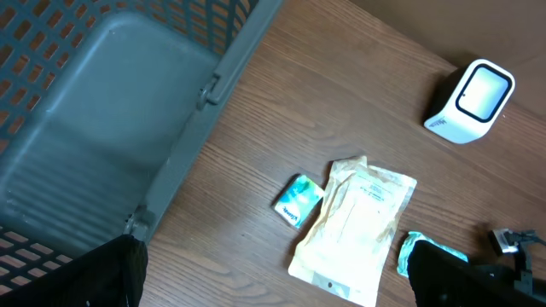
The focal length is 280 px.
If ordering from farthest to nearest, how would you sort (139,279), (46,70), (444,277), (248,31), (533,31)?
1. (533,31)
2. (46,70)
3. (248,31)
4. (139,279)
5. (444,277)

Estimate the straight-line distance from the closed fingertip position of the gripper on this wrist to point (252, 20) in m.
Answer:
0.169

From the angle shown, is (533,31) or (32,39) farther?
(533,31)

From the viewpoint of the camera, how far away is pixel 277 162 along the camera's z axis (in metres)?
0.472

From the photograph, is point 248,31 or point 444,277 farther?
point 248,31

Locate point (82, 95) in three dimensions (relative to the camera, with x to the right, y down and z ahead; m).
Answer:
(-0.286, -0.087, 0.409)

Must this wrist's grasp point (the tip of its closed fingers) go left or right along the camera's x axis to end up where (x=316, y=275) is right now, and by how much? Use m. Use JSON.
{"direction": "right", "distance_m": 0.067}

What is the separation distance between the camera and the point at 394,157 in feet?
1.654

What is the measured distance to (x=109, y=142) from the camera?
41.1 centimetres

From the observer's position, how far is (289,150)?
477 mm

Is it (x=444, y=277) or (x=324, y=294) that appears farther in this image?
(x=324, y=294)

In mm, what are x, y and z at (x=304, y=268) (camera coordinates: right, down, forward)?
(48, 178, 432)

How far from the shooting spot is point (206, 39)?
417 millimetres

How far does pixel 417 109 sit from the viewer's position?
524 mm

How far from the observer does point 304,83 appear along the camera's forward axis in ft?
1.635

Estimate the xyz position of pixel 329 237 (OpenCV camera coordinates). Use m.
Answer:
(0.087, 0.130, 0.434)

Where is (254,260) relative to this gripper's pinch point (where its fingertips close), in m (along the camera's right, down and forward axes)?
(-0.030, 0.137, 0.351)

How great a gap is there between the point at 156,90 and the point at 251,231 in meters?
0.269

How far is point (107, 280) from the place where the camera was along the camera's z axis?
79mm

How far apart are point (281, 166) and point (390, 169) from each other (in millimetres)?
199

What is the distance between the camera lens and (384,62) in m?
0.527

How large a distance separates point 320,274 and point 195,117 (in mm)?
351

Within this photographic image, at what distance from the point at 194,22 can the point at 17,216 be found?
0.361m

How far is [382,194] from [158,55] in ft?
1.389

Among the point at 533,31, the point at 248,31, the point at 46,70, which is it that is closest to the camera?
the point at 248,31

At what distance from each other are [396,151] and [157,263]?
447 mm

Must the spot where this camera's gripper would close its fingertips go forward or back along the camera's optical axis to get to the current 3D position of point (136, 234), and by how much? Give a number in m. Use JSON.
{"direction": "forward", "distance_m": 0.072}
